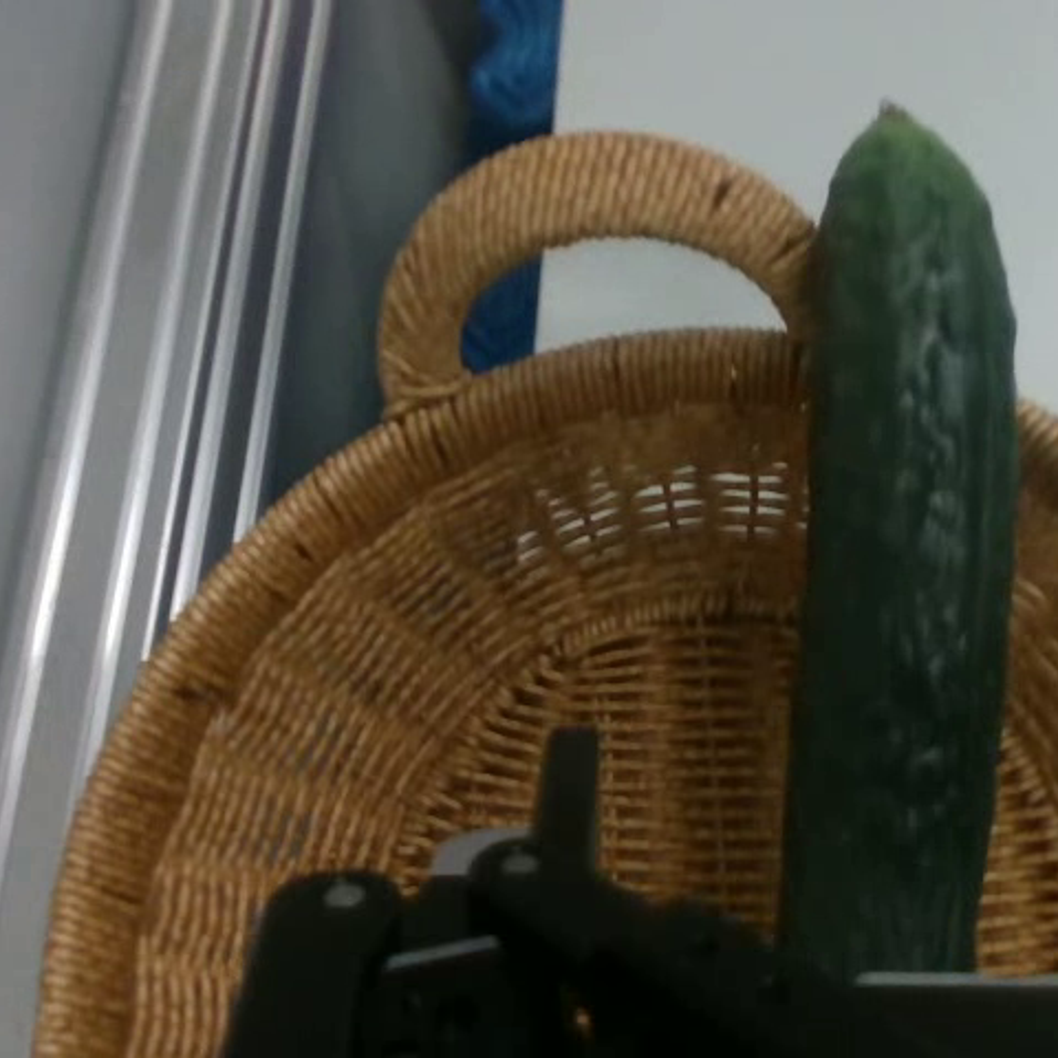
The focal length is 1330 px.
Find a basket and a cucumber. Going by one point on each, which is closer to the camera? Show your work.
Basket: at (560, 541), depth: about 34.7 cm
Cucumber: at (898, 699), depth: about 23.1 cm
Compare the depths: 23.1 < 34.7
Answer: cucumber
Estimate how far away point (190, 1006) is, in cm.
30.8
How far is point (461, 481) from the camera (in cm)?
32.4
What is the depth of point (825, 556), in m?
0.246
